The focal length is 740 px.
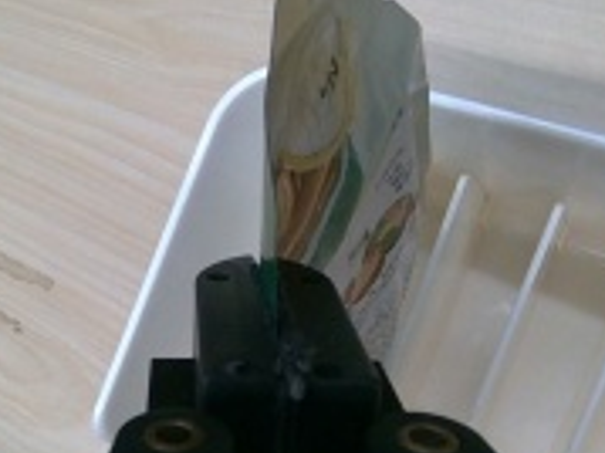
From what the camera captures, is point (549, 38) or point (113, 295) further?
point (113, 295)

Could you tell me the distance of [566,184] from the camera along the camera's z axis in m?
0.208

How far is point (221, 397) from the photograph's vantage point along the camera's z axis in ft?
0.249

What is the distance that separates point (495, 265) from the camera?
0.266 m

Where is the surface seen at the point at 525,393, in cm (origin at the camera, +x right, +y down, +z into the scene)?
(7.3, 5.6, 25.8)

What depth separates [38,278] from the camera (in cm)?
33.2

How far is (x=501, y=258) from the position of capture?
10.48 inches

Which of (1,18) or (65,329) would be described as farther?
(1,18)

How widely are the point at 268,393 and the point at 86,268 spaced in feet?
0.869

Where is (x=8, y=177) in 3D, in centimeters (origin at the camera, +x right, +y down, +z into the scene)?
(-14.6, -2.5, 34.9)

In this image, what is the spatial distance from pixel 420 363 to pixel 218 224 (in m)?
0.094

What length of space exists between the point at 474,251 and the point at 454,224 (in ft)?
0.054

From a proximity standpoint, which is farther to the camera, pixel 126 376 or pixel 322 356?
pixel 126 376

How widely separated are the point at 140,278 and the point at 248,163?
0.109m

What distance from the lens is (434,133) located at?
210 mm

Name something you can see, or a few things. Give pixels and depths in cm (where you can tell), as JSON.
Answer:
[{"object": "pouch", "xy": [346, 143]}, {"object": "ribbed tray", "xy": [512, 326], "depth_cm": 25.8}]

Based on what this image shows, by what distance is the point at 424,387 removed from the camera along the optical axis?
10.57 inches

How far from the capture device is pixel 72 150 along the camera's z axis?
0.339 meters
